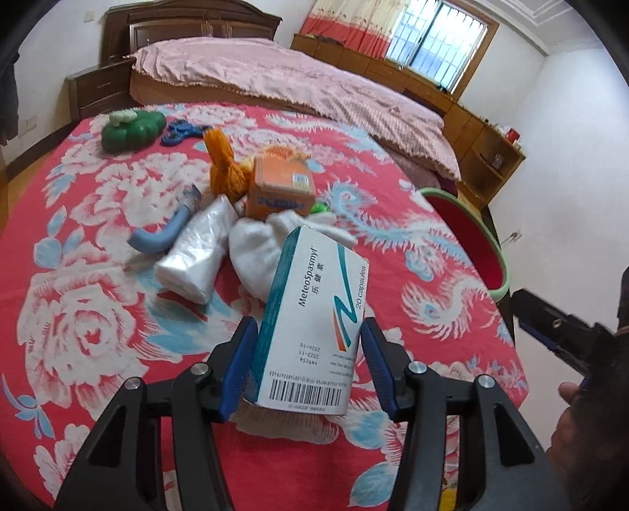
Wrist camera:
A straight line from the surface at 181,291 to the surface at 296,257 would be 75 millimetres long.
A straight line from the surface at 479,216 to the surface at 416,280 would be 2373 millimetres long.
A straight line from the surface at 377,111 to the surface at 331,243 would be 879 millimetres long.
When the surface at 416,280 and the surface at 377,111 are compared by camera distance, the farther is the surface at 377,111.
